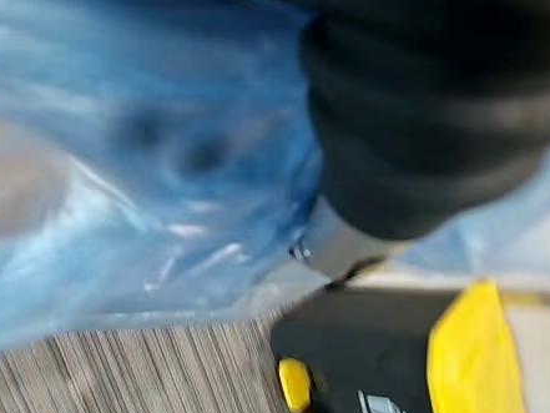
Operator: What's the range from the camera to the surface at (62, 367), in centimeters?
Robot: ~58.2 cm.
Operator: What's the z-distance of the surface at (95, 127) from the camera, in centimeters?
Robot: ~11.3 cm.
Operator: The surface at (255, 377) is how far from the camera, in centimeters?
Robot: ~79.0 cm.
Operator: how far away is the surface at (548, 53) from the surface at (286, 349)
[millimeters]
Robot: ~869 mm.
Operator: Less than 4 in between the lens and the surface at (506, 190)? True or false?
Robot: True.
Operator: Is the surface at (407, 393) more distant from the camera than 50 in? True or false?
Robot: False.
